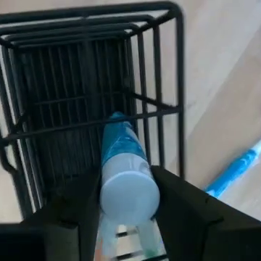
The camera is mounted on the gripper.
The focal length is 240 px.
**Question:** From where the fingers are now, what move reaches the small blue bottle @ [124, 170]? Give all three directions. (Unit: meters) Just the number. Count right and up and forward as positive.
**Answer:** [-0.002, +0.014, -0.023]

